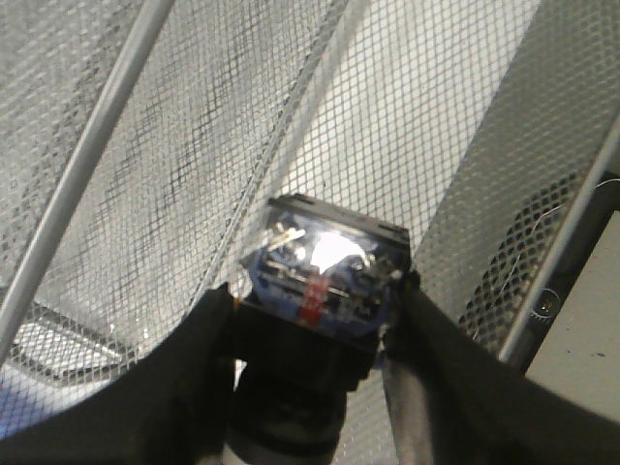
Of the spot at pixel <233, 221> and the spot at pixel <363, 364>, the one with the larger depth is the spot at pixel <233, 221>.
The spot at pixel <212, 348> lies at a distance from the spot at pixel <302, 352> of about 22 mm.
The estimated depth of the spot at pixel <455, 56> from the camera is 266 mm.
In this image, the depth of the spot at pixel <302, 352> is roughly 106 mm.
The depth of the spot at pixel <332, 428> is 107 mm.
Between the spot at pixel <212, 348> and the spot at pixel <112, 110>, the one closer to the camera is the spot at pixel <212, 348>.
